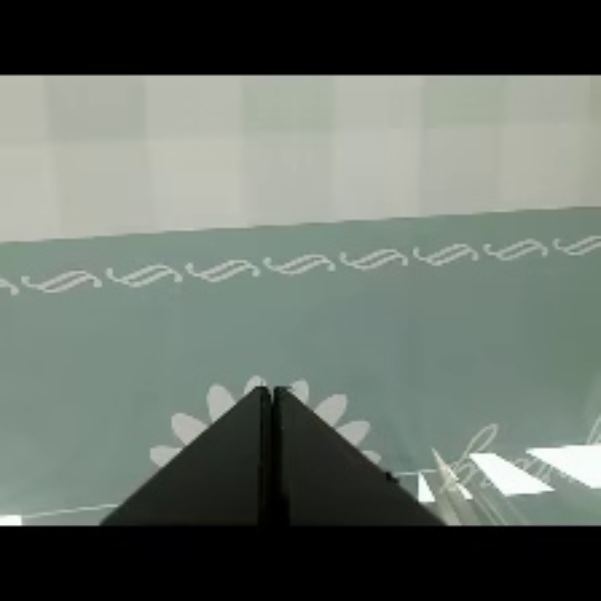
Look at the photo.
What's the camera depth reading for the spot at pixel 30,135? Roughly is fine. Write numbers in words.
Twenty-six centimetres.
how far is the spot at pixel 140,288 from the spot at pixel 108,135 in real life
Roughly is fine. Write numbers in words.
Seven centimetres.
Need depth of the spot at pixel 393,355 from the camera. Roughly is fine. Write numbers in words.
Thirty-one centimetres.
